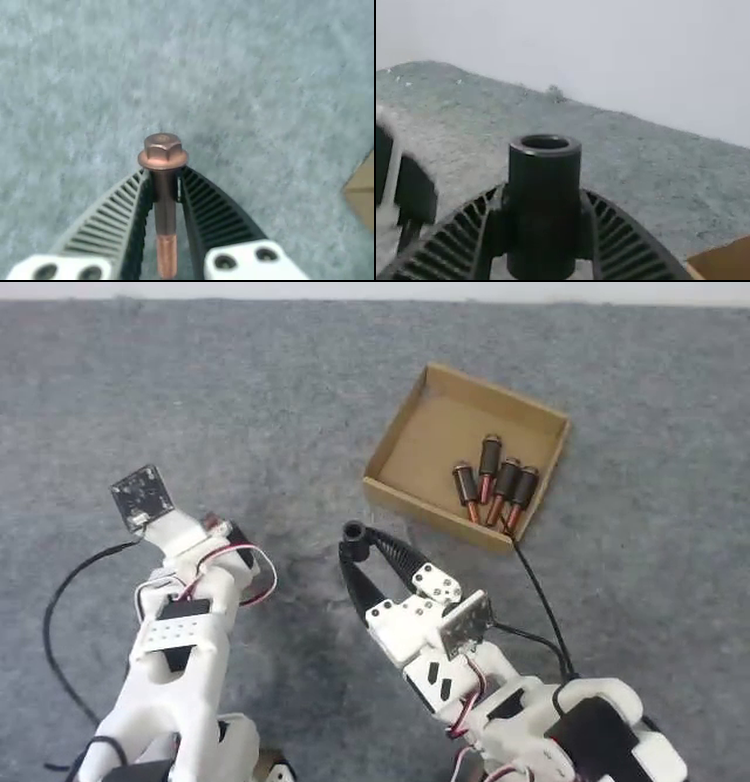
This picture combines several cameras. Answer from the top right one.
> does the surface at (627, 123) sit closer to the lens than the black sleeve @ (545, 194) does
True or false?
false
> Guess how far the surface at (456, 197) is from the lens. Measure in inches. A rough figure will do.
approx. 14 in
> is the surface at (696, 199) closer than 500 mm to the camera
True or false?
true
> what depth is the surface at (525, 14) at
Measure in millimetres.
approx. 626 mm
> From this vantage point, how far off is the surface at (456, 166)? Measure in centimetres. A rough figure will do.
approx. 42 cm
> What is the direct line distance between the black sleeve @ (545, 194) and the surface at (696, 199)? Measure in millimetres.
approx. 293 mm
